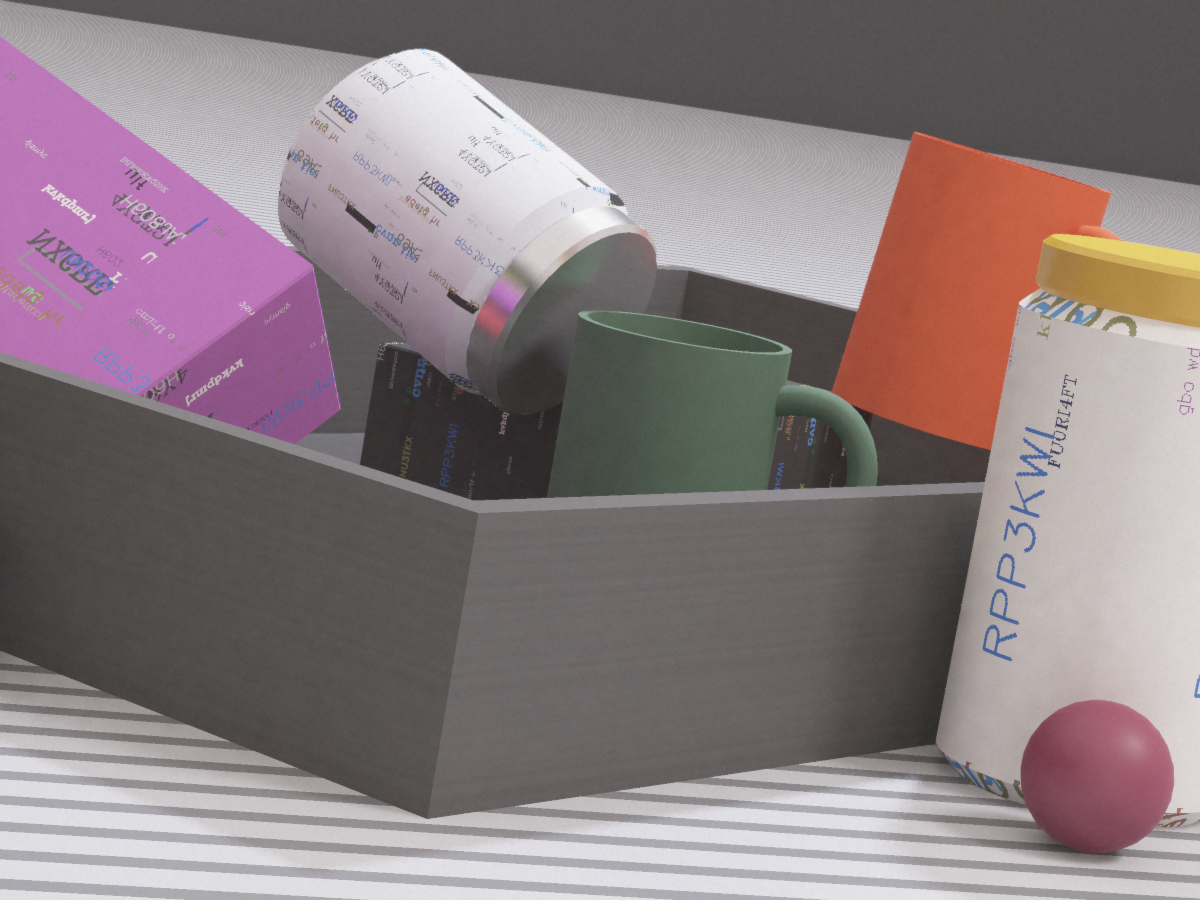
the ball seen at (1097, 776) depth from viewpoint ... 86.1 centimeters
farther-by the jar seen at (460, 226) vs the surface at (1194, 393) ... 24.2 centimeters
distance from camera to the surface at (75, 808) ... 76.1 centimeters
farther from viewpoint the surface at (663, 309) vs the surface at (413, 75) ... the surface at (663, 309)
